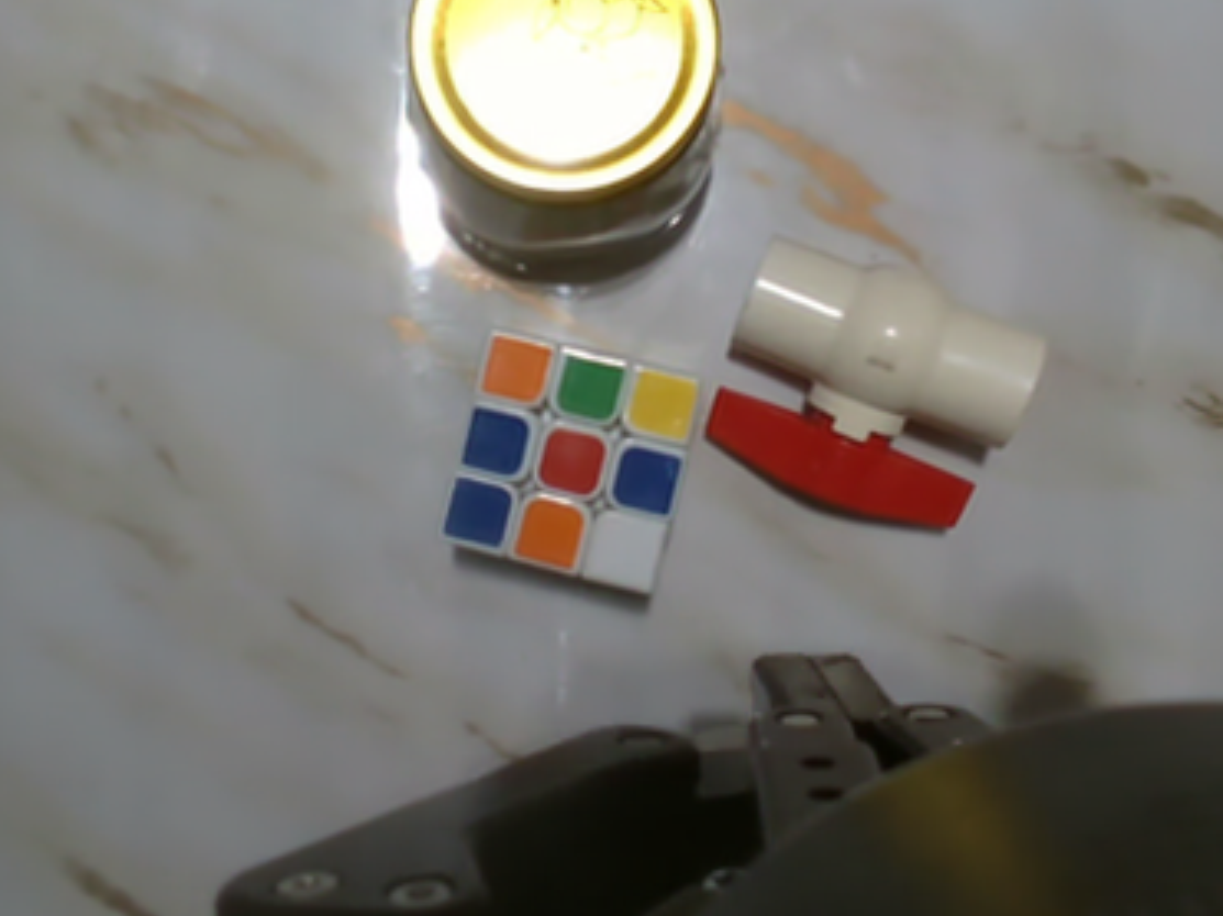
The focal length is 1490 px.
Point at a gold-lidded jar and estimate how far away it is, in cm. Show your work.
Pixel: (568, 44)
Opposite edges: (413, 84), (716, 84)
Apparent span = 716 - 413 = 303 px
True span: about 6.8 cm
Depth = focal length * true span / apparent span = 1490 * 6.8 / 303 = 33.4 cm
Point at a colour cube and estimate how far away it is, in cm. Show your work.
Pixel: (581, 423)
Opposite edges: (545, 567), (599, 353)
Apparent span = sqrt((599 - 545)^2 + (567 - 353)^2) = 221 px
True span: about 5.4 cm
Depth = focal length * true span / apparent span = 1490 * 5.4 / 221 = 36.4 cm
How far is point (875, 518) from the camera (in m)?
0.417
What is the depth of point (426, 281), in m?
0.421
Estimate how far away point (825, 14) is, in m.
0.425
